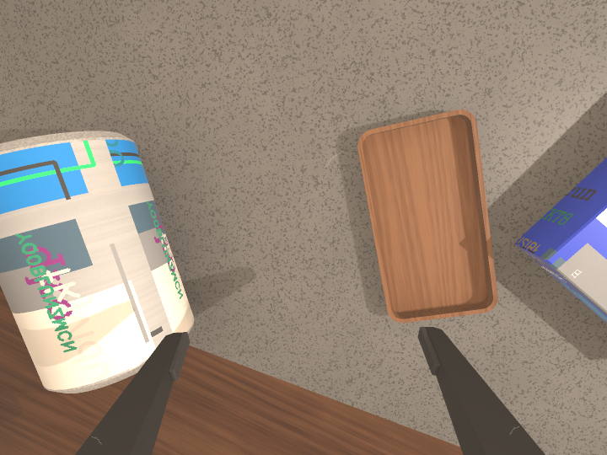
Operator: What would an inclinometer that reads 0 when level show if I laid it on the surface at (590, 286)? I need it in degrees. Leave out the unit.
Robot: 0
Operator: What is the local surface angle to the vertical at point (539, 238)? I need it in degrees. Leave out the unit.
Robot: 0
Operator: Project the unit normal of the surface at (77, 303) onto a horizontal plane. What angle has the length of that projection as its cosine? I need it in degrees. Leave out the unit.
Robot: 65
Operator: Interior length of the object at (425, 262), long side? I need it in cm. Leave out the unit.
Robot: 10.0
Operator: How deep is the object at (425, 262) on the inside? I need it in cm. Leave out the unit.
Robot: 0.8
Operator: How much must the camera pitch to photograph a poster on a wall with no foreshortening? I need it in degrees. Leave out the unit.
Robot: 76
